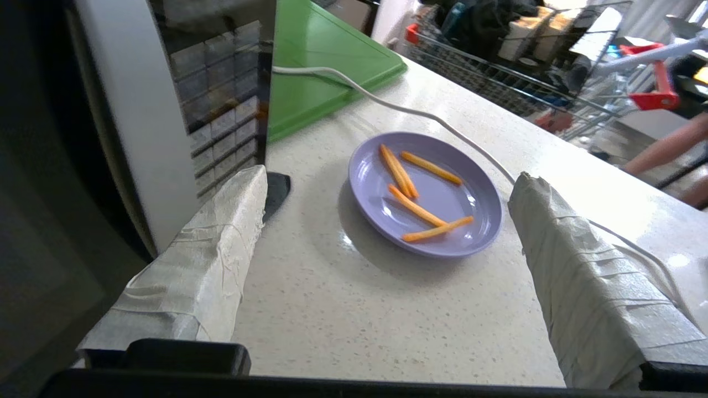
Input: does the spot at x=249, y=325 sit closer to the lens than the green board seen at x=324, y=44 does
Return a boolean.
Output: True
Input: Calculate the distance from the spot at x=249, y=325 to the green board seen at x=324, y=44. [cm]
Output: About 49.4 centimeters
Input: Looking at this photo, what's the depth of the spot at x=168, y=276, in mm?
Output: About 79 millimeters
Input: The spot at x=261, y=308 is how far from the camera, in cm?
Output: About 32.6 centimeters
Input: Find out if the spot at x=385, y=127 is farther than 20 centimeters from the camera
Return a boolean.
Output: True
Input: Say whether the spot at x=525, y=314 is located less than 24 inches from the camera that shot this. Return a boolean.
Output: True
